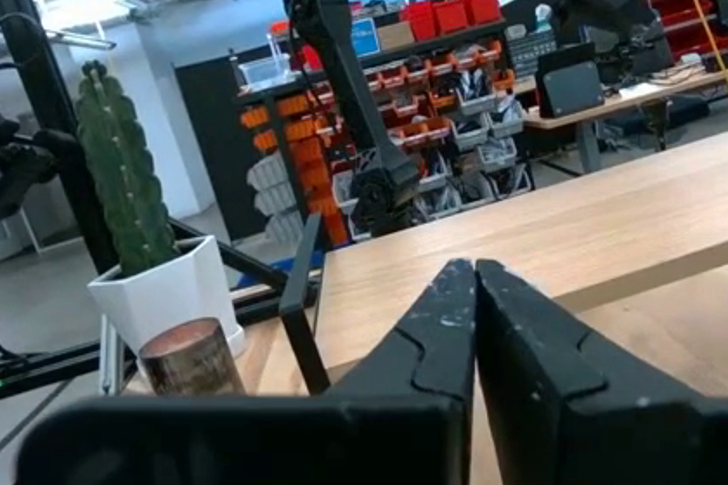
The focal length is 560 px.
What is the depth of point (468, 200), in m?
2.494
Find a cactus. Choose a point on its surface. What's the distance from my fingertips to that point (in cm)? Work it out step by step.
Where the fingertips would meet: pixel (468, 281), depth ~ 10.9 cm
Cactus: pixel (111, 135), depth ~ 61.1 cm
Ahead = object depth - fingertip depth = 61.1 - 10.9 = 50.2 cm
Right of the fingertips ~ -34.0 cm
Down from the fingertips ~ -7.3 cm
Distance = sqrt(ahead**2 + right**2 + down**2) = sqrt(50.2**2 + (-34.0)**2 + (-7.3)**2) = 61.1 cm
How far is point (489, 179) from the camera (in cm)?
250.4
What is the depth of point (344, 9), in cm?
73.2
